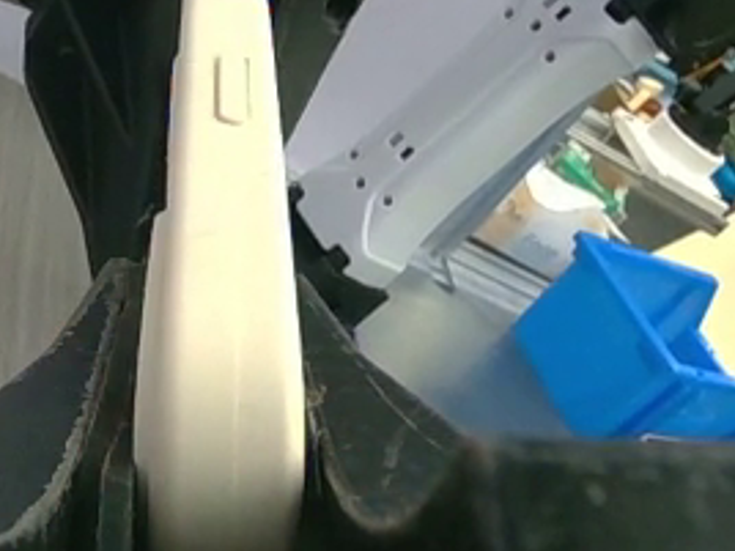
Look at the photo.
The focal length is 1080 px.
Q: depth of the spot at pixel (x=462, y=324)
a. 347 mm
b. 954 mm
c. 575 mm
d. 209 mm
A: b.
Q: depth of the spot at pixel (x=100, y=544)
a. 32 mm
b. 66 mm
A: b.
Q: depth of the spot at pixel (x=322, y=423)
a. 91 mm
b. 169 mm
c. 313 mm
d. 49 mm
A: a.
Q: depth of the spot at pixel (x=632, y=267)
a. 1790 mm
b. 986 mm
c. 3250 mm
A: b.
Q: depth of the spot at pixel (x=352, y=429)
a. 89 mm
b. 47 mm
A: a.
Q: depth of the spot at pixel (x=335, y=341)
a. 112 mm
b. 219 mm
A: a.
